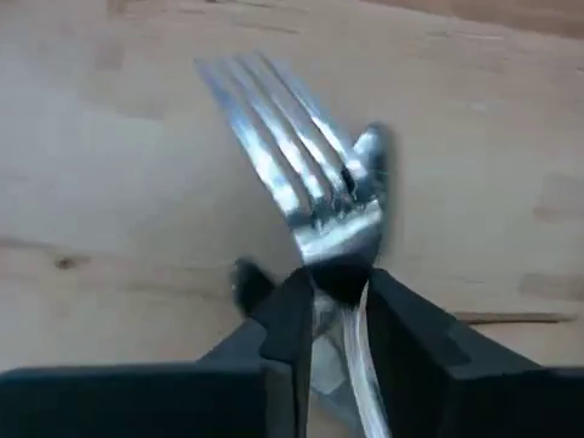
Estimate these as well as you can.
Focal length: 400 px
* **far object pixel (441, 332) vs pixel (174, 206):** pixel (174, 206)
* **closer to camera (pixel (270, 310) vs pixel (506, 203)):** pixel (270, 310)
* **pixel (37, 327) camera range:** 12 cm
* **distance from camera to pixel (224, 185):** 12 cm
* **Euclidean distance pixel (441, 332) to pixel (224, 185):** 8 cm
